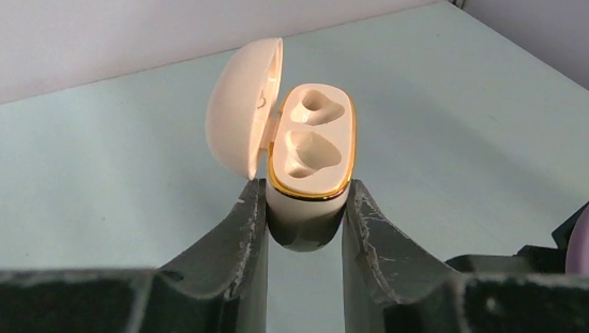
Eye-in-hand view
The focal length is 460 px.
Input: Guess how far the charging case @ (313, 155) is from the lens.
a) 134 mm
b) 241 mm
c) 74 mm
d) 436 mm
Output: a)
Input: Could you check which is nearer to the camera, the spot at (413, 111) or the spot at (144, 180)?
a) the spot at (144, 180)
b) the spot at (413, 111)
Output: a)
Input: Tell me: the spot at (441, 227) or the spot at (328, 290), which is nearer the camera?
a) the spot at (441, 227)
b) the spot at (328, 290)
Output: b)
